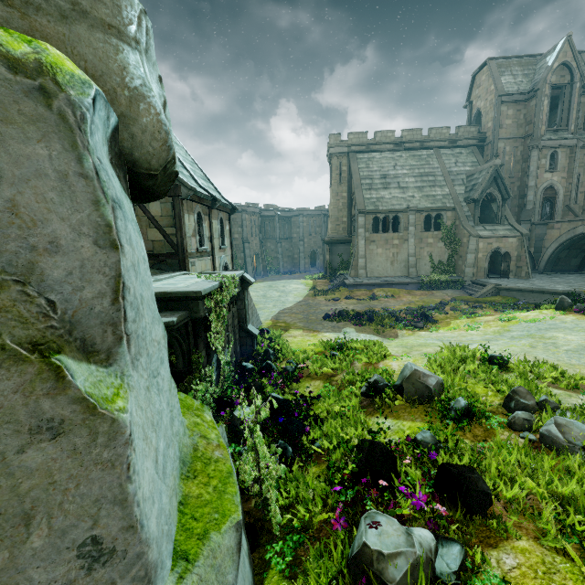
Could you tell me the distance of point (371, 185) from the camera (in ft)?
101

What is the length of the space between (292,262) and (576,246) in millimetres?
35045

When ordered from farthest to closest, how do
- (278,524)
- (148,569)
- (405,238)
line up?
(405,238) → (278,524) → (148,569)

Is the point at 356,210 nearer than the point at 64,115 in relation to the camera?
No

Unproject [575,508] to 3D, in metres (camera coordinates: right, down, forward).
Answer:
(3.70, 2.83, 3.83)

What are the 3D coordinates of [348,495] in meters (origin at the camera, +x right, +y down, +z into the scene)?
(0.85, 3.07, 4.41)

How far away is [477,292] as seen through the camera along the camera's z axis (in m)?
23.1

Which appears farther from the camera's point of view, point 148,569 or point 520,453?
point 520,453

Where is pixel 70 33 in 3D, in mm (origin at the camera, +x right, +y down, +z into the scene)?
(-2191, -2561, 2891)

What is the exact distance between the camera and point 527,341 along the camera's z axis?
1084 cm

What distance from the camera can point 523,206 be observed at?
102 ft

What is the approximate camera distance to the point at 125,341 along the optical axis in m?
2.57

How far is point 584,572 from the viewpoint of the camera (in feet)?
9.87

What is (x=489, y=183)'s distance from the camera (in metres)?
26.2

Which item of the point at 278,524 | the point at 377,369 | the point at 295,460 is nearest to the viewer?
the point at 278,524

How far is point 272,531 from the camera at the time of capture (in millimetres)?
4656

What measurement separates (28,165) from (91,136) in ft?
2.04

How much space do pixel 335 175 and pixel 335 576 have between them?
35.6 metres

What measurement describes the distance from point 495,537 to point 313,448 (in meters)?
3.35

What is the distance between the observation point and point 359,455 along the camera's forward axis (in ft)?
15.0

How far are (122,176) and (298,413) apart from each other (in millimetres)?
6283

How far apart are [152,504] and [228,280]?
7940 millimetres

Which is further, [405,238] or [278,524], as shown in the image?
[405,238]
